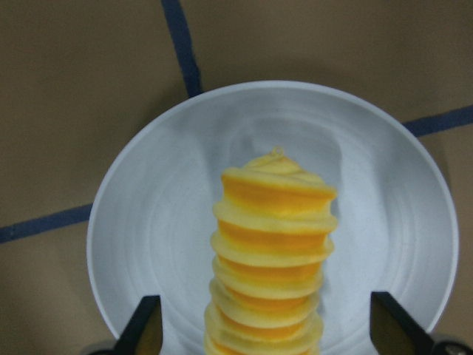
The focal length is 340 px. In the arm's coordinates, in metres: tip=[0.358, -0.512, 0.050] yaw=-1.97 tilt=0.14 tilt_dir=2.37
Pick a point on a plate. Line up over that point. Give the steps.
Plate: at (151, 225)
Where the gripper would land: (264, 300)
Offset right in the picture: about -0.066 m
Offset up in the picture: about 0.020 m
Picture right, in the arm's axes = (cos(yaw), sin(yaw)) = (cos(-1.97), sin(-1.97)) = (-0.389, -0.921)
Picture up, in the arm's axes = (-sin(yaw), cos(yaw)) = (0.921, -0.389)
Move = offset right * picture right + offset up * picture up = -0.066 * (-0.389, -0.921) + 0.020 * (0.921, -0.389) = (0.044, 0.053) m
Goal = tip + move = (0.358, -0.512) + (0.044, 0.053) = (0.402, -0.459) m
Distance to move = sqrt(0.044^2 + 0.053^2) = 0.069 m
Lined up before moving (within 0.02 m)? 0.069 >= 0.02, so no
